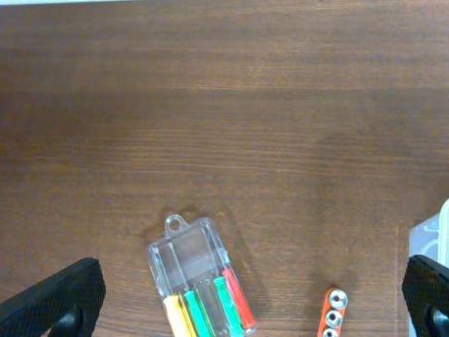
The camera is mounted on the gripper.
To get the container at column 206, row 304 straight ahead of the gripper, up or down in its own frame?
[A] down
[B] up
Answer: A
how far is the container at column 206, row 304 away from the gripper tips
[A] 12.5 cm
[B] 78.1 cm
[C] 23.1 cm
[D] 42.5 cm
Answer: C
